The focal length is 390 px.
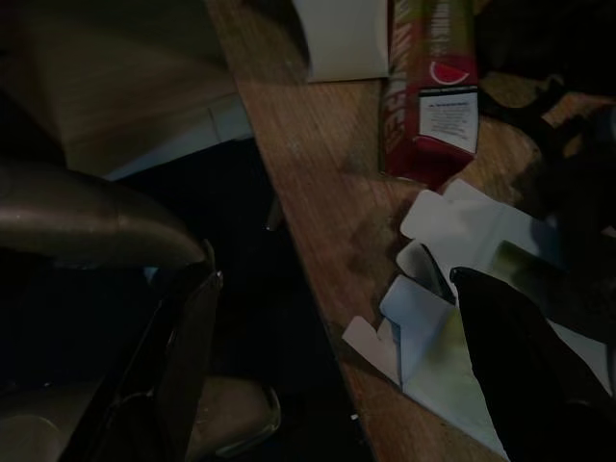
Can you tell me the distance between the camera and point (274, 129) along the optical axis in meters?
0.204

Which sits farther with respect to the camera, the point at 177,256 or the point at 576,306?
the point at 177,256

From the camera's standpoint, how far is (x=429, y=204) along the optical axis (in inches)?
6.98

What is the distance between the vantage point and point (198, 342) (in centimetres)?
8.8

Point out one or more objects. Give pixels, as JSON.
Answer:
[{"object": "scraps", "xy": [453, 326]}]

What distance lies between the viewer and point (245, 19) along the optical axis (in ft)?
0.755

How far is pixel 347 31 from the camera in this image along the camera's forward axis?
20.3 centimetres

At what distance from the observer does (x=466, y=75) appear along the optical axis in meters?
0.179

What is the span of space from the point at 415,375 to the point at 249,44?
0.630 feet

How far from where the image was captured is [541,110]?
194 millimetres

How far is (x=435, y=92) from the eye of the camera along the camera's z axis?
0.176m

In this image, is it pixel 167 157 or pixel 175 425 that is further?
pixel 167 157

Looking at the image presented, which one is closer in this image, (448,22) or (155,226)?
(448,22)

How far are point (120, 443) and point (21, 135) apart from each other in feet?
3.200

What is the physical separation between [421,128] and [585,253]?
0.081 m

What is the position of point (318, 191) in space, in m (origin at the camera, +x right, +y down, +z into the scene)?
(0.004, -0.018, 0.191)

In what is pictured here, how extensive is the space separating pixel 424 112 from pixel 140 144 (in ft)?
3.196

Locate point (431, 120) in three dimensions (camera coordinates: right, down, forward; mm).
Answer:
(53, -46, 170)
